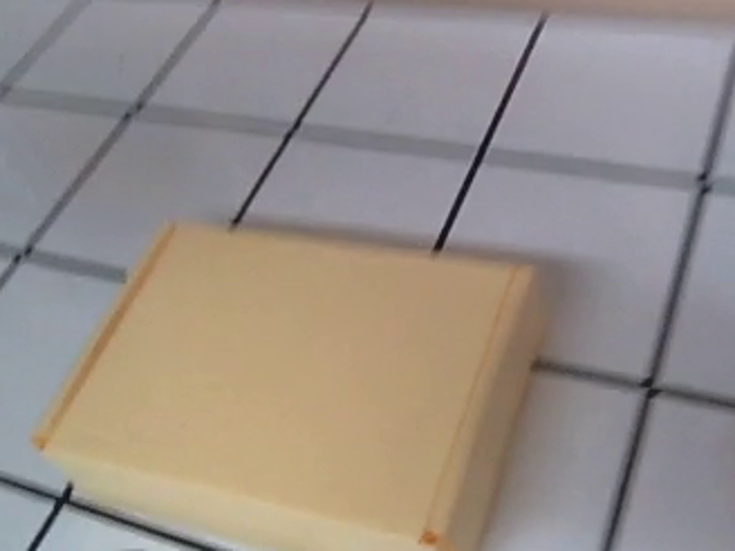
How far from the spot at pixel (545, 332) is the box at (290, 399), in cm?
around 10.2 cm
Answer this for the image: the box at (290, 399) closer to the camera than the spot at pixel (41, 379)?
yes
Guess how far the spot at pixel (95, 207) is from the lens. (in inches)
around 17.5 in
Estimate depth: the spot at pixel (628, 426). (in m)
around 0.299 m
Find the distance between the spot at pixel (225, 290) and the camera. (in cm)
around 33.1 cm
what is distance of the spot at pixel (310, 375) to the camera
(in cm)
around 29.8 cm
